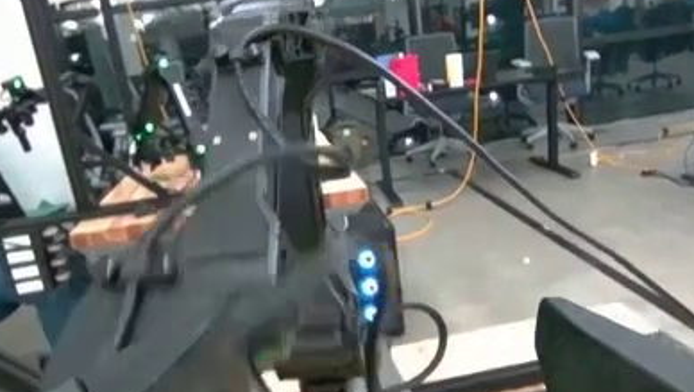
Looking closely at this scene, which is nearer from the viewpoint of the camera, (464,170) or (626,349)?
(626,349)

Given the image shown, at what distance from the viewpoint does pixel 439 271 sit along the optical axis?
298.6cm

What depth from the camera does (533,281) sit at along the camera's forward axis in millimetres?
2718

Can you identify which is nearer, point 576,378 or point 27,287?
point 576,378

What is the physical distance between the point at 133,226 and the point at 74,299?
33.7cm

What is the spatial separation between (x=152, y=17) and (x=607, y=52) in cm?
361.7

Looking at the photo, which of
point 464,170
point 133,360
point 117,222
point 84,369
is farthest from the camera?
point 464,170

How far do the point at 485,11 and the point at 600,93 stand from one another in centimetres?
117.7

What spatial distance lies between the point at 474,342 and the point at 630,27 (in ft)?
15.699

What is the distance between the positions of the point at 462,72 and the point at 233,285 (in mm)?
4146

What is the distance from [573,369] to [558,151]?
4930 millimetres

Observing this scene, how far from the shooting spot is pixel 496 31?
470.2 cm

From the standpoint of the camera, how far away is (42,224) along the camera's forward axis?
5.116ft

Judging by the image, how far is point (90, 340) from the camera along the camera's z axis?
0.684 ft

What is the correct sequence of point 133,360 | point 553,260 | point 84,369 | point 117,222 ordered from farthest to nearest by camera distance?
point 553,260 → point 117,222 → point 84,369 → point 133,360

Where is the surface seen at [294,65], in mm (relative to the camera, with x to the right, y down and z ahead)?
(-34, -84, 381)

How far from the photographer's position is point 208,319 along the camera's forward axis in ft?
0.315

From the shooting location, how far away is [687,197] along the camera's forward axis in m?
3.480

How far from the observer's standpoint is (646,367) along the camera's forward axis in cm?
7.6

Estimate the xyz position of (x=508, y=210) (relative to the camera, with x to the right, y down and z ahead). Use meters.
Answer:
(0.996, 0.091, 3.598)

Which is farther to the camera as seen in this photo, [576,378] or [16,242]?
[16,242]

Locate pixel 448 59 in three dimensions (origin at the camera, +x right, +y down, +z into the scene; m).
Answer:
(0.681, -0.912, 3.998)

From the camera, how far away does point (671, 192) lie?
11.885 feet
